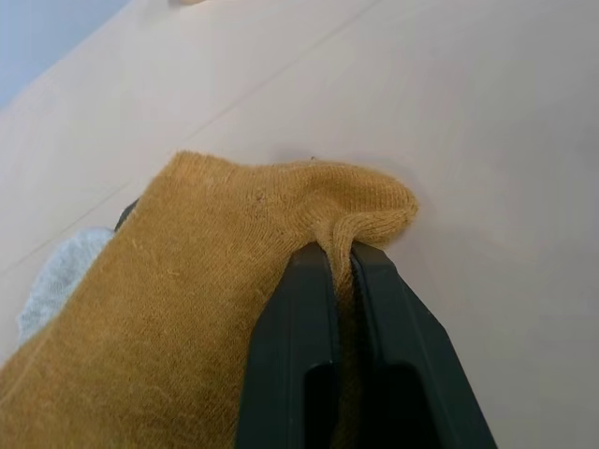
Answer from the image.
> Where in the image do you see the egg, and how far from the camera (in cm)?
I can't spot any egg.
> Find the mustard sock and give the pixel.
[215, 281]
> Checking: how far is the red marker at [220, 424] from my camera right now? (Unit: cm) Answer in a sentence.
I don't see the red marker anywhere in the frame.
